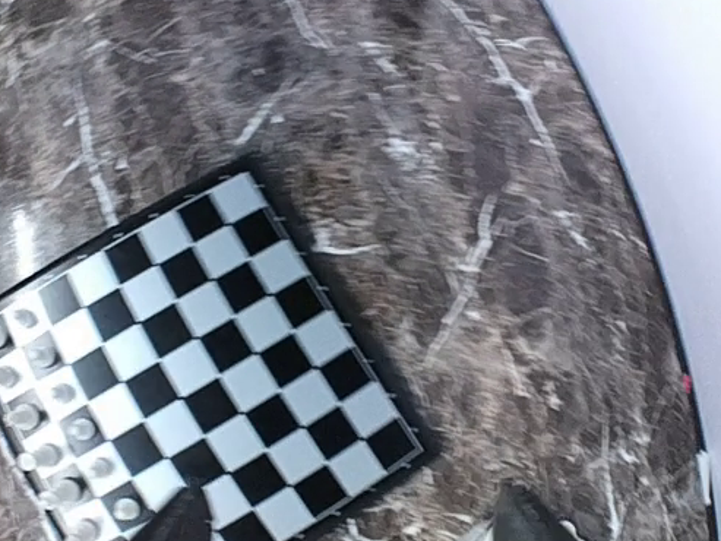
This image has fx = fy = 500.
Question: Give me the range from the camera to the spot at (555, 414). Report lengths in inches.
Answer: About 16.1 inches.

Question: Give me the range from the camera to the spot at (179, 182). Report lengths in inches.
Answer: About 15.3 inches.

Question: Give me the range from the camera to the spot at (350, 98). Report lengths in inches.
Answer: About 17.3 inches.

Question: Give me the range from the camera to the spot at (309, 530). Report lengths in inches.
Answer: About 13.0 inches.

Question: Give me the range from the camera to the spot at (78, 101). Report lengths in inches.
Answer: About 15.1 inches.

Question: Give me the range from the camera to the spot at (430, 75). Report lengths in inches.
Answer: About 18.4 inches.

